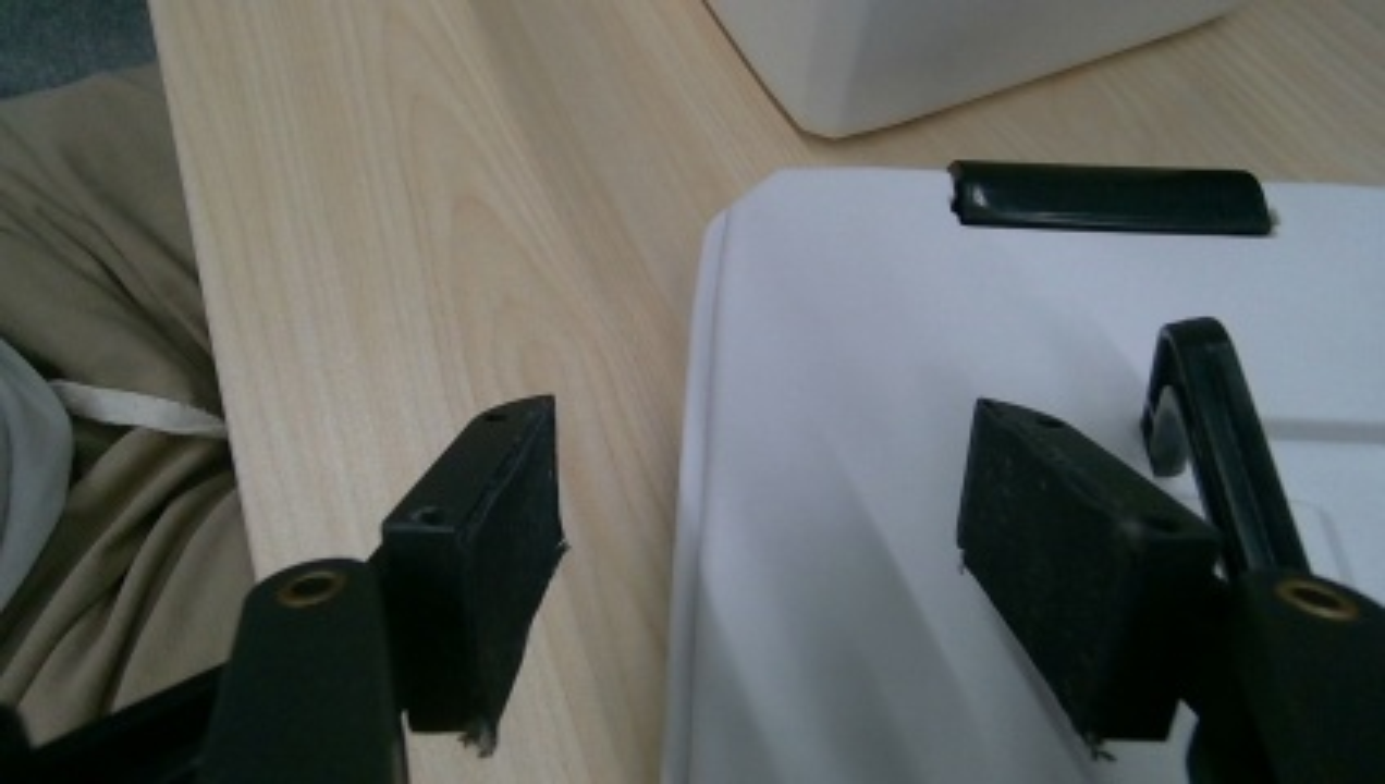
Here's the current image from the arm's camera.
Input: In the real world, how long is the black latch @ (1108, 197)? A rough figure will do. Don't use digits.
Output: Sixty-eight millimetres.
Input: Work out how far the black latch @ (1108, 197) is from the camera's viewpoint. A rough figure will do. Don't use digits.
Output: One hundred fifty-five millimetres.
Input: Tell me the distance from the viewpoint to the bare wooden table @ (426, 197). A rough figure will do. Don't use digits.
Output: One hundred ninety-four millimetres.
